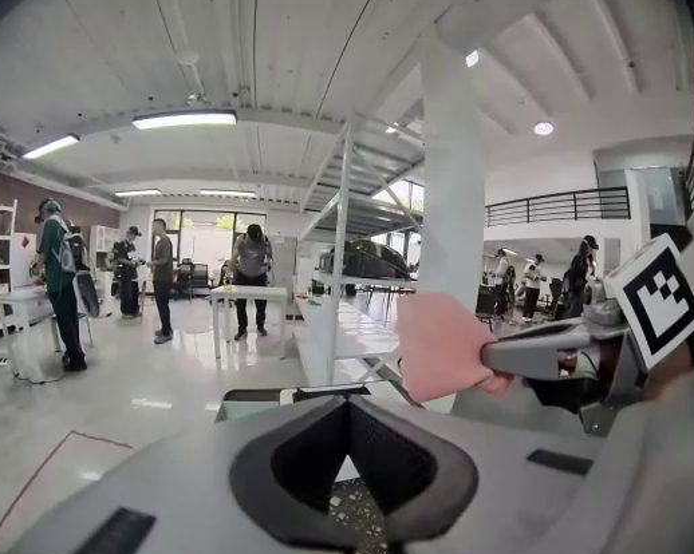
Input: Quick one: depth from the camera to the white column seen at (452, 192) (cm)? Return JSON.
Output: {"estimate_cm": 87}
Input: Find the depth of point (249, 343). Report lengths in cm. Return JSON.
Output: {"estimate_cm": 238}
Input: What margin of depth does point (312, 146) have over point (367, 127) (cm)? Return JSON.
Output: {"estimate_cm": 179}
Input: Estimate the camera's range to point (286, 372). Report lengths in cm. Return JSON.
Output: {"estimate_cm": 181}
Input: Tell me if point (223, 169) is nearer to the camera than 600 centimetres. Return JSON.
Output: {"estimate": true}
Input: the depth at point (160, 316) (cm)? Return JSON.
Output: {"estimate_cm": 201}
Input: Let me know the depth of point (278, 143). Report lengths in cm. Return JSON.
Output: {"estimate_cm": 267}
